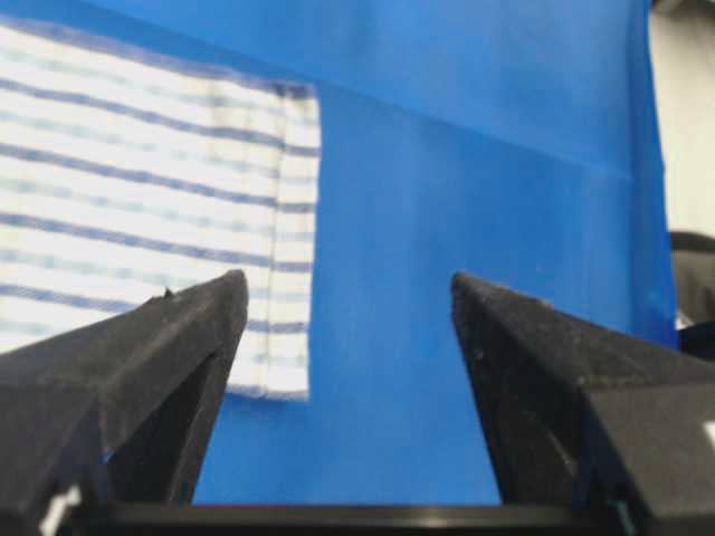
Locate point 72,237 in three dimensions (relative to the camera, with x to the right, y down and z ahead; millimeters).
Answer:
(-101, -12, 263)

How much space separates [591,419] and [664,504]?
0.054 ft

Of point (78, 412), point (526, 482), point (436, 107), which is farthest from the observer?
point (436, 107)

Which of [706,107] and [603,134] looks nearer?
[603,134]

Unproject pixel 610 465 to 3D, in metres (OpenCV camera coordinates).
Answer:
(0.032, 0.024, 0.085)

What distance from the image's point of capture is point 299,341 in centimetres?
28.1

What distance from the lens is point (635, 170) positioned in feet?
1.313

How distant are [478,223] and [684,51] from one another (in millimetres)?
1171

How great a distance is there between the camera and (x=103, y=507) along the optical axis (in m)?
0.090

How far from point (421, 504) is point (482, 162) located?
0.561ft

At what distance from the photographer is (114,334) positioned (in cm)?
11.3

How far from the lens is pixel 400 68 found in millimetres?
359

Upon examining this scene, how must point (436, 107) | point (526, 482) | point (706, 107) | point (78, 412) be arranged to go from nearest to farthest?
point (78, 412)
point (526, 482)
point (436, 107)
point (706, 107)

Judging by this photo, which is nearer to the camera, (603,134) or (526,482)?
(526,482)

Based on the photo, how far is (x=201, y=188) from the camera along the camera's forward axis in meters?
0.289

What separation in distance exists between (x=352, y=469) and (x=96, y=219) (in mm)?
142

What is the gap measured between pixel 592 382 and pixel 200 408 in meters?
0.074

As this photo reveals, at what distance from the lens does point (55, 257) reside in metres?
0.259

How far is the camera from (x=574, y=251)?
1.213 ft

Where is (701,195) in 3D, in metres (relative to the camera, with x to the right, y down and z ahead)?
(0.605, -0.125, 1.197)

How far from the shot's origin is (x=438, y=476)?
30.4cm

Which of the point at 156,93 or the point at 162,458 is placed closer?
the point at 162,458

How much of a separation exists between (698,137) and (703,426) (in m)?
1.320
